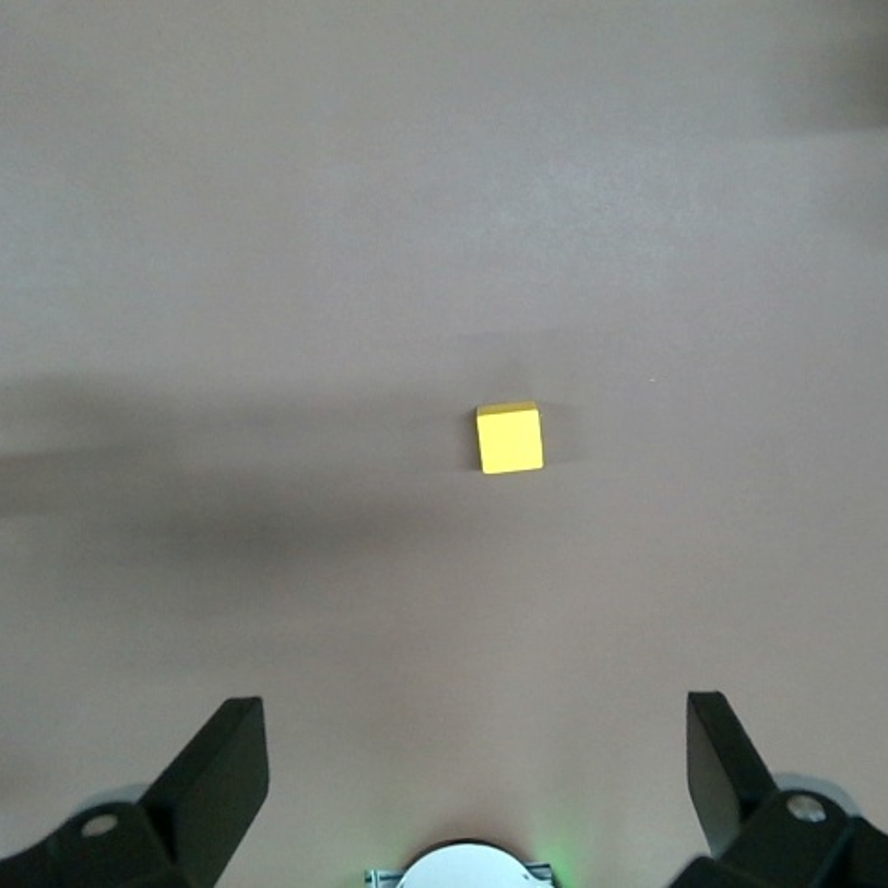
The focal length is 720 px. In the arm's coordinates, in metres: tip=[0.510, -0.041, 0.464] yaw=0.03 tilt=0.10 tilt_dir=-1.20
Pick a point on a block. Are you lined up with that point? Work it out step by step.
Block: at (511, 439)
Spot straight below the gripper: (488, 413)
Gap right in the image ≈ 0.017 m
Gap up in the image ≈ -0.021 m
Image right, in the arm's axes = (cos(yaw), sin(yaw)) = (cos(0.03), sin(0.03)) = (1.000, 0.030)
Image up, in the arm's axes = (-sin(yaw), cos(yaw)) = (-0.030, 1.000)
Move = gap right × image right + gap up × image up = 0.017 × (1.000, 0.030) + (-0.021) × (-0.030, 1.000) = (0.018, -0.020) m
Goal = tip + move = (0.510, -0.041) + (0.018, -0.020) = (0.528, -0.061) m
Length of the move = √(0.018² + (-0.020)²) = 0.027 m
Lined up (within 0.02 m)? 0.027 ≥ 0.02, so no
